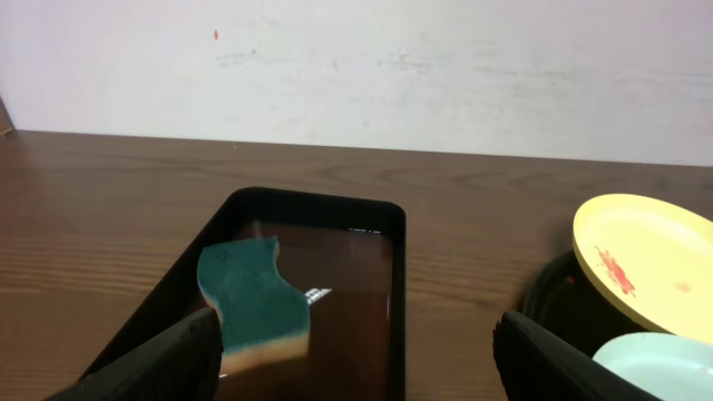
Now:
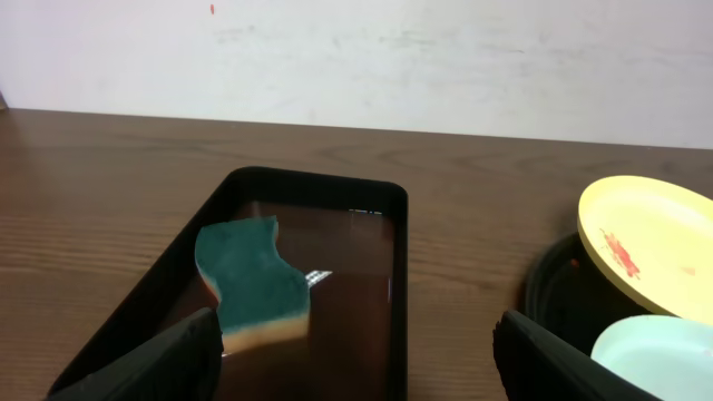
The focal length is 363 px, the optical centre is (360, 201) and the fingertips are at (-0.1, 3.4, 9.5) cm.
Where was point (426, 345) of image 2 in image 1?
[424, 364]
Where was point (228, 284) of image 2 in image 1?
[230, 304]
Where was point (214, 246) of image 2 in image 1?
[216, 266]
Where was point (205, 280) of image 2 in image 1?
[207, 300]
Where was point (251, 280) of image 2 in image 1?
[252, 299]
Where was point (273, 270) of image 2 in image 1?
[274, 289]
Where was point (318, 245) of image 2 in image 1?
[318, 264]
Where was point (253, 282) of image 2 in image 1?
[254, 302]
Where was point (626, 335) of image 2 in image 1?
[623, 352]
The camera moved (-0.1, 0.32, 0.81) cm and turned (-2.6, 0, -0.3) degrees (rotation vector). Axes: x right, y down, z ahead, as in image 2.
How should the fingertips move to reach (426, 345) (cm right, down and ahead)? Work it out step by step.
Same point in image 1: (424, 364)
Lens distortion: small
Without the rotation = (424, 364) rotated by (2.6, 0, 0.3) degrees = (422, 345)
Shift in x = 422 - 426 = -4 px, too small to triangulate
Estimated depth ≈ 27.1 cm
Right of the camera ≈ 5.0 cm
Down from the camera ≈ 10.9 cm
From the fingertips = (right, down, depth) - fingertips = (5.0, 10.9, 27.1) - (-0.1, 3.4, 9.5) = (5.1, 7.5, 17.6) cm
Between the fingers? no
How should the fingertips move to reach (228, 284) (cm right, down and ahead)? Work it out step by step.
Same point in image 1: (230, 304)
Lens distortion: small
Without the rotation = (230, 304) rotated by (2.6, 0, 0.3) degrees = (231, 286)
Shift in x = 231 - 228 = 3 px, too small to triangulate
Estimated depth ≈ 26.8 cm
Right of the camera = (x - centre x) × depth / focal length = (228 - 360) × 26.8 / 363 = -9.7 cm
Down from the camera = (y - centre y) × depth / focal length = (284 - 201) × 26.8 / 363 = 6.1 cm
From the fingertips = (right, down, depth) - fingertips = (-9.7, 6.1, 26.8) - (-0.1, 3.4, 9.5) = (-9.6, 2.7, 17.3) cm
Between the fingers? no
